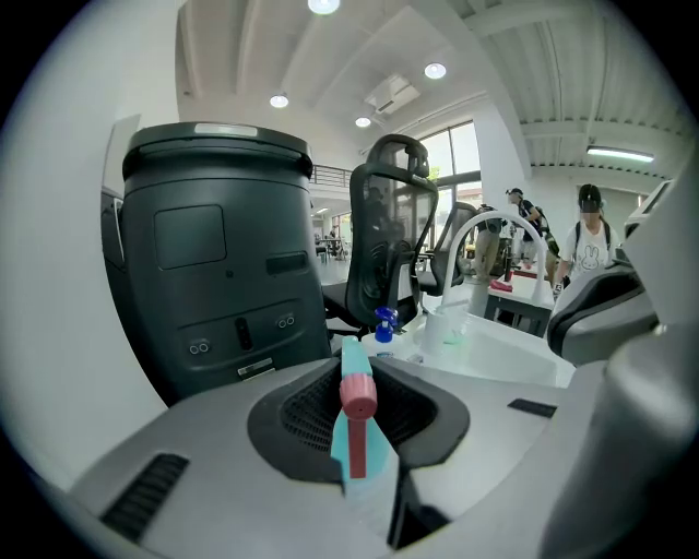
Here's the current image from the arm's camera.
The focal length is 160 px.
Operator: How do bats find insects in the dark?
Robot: Many bats use echolocation, making high-pitched calls and listening for the echoes.
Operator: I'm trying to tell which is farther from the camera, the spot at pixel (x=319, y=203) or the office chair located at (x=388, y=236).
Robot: spot at pixel (x=319, y=203)
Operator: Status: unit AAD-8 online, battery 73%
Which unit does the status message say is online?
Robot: Unit AAD-8
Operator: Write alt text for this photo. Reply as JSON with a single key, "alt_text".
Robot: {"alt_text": "Fisheye view from a gripper of a teal and pink object in a bright room with office chairs, a large dark machine and people in the background"}
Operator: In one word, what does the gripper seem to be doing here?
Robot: Grasping
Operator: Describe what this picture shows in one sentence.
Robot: A wide-angle camera on a gripper looks out over a teal and pink object at a white basket-like container with a handle, a large dark machine, black mesh office chairs and several people in a bright, high-ceilinged room.
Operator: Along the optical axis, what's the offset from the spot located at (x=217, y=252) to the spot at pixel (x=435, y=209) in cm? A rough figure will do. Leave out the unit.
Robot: 43
